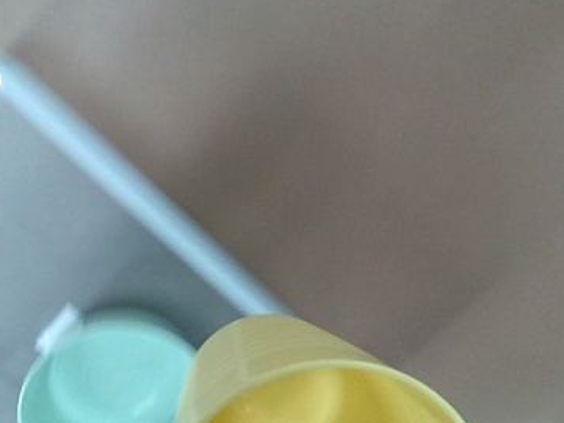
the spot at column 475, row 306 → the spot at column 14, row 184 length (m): 0.322
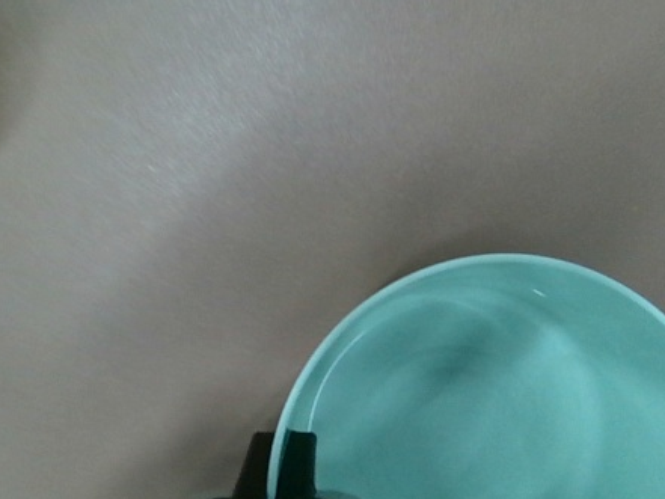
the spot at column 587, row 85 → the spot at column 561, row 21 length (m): 0.019
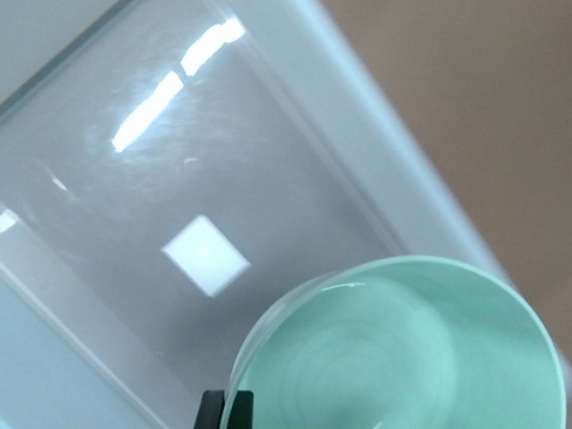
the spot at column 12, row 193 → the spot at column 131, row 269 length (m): 0.087
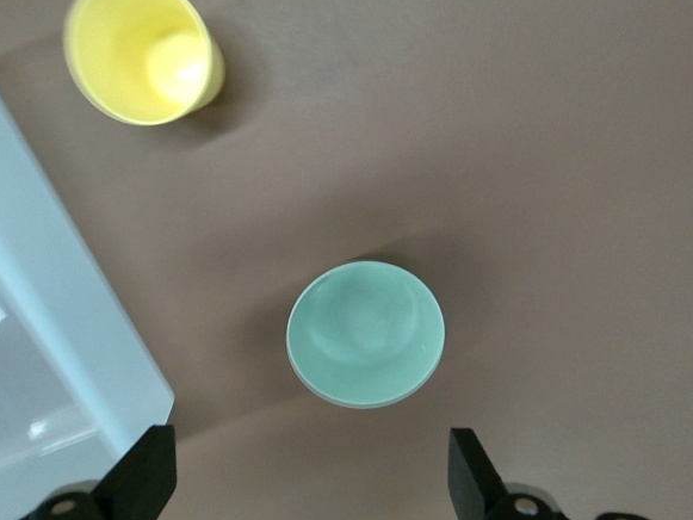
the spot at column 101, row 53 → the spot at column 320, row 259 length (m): 0.204
